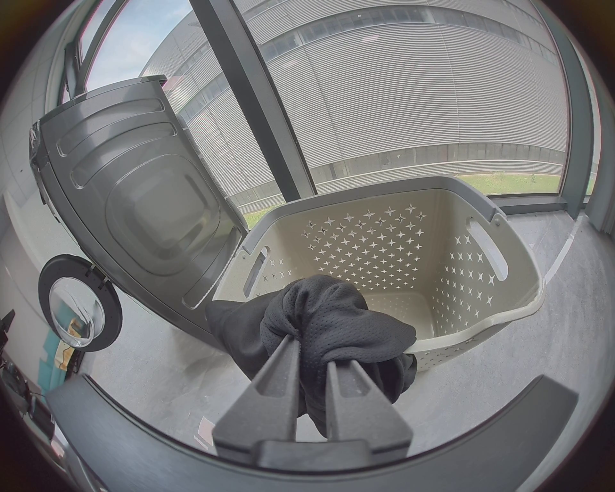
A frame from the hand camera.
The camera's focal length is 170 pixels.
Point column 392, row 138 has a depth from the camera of 0.499 m.
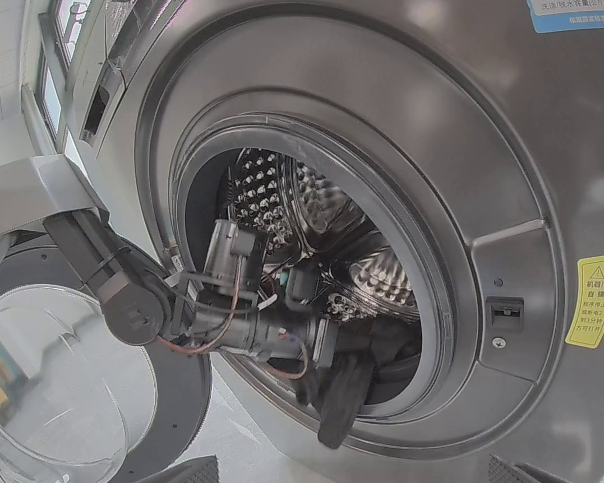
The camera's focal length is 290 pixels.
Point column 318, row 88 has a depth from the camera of 0.161 m.
